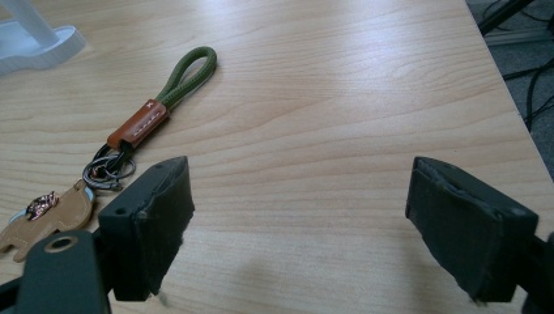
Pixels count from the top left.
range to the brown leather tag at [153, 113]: 17.8 centimetres
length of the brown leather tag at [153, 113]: 3.8 centimetres
